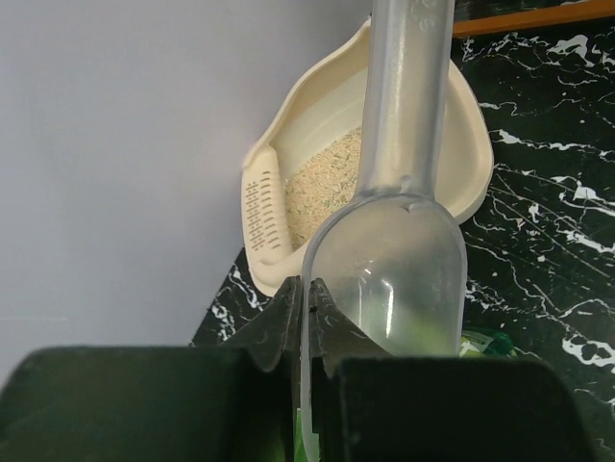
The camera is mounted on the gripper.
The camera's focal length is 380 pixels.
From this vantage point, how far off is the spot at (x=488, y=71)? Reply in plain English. Approximately 49.6 cm.
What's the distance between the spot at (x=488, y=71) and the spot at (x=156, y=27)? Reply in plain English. The distance is about 43.7 cm.
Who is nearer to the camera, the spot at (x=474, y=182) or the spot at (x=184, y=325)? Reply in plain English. It's the spot at (x=474, y=182).
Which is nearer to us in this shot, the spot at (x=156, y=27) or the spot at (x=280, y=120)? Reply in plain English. Closer: the spot at (x=156, y=27)
